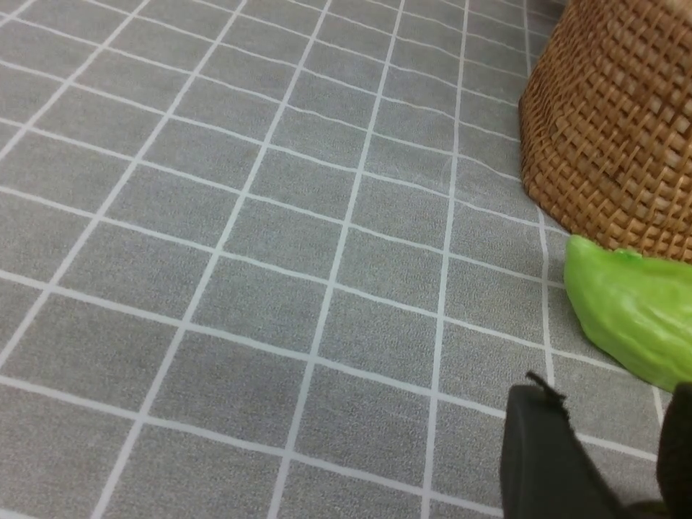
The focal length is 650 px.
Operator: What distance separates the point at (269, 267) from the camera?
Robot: 26.3 cm
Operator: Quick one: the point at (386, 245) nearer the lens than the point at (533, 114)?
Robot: yes
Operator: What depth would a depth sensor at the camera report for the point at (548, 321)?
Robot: 28.5 cm
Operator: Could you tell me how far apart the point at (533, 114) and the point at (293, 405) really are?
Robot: 23.1 cm
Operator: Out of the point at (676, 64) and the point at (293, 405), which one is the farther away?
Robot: the point at (676, 64)
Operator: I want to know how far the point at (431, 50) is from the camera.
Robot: 43.4 cm
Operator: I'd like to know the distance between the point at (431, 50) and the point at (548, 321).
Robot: 22.6 cm
